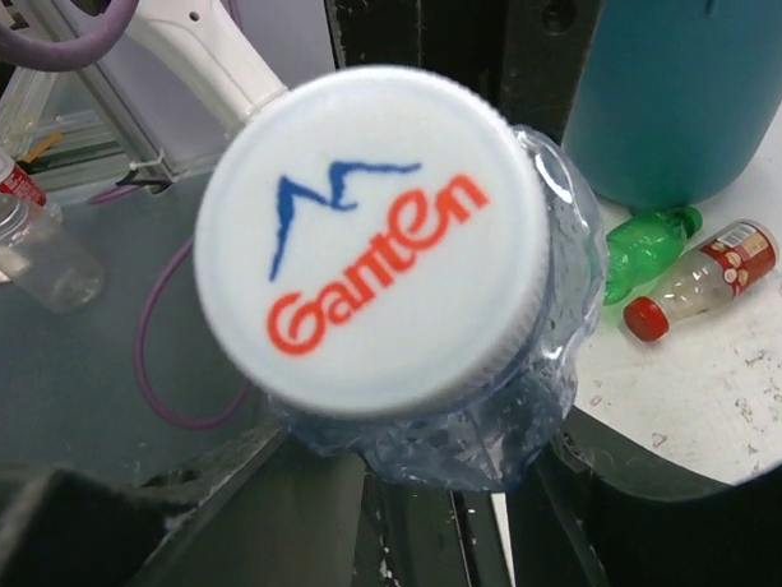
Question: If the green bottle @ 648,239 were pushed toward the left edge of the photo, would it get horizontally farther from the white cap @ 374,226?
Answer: no

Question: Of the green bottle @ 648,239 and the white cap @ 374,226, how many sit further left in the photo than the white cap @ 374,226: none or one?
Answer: none

